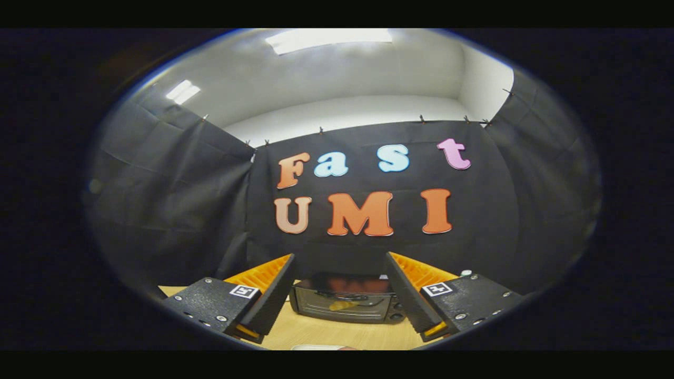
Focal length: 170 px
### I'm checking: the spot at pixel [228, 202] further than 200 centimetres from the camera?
No.

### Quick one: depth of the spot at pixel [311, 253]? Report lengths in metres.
1.007 metres.

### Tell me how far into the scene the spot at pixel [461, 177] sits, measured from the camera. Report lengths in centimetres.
85.4 centimetres.

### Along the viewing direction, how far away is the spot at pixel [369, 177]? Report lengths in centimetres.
101.3 centimetres.

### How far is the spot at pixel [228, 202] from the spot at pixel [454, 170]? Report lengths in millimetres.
1577 millimetres.

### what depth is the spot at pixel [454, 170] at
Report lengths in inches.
34.5 inches.

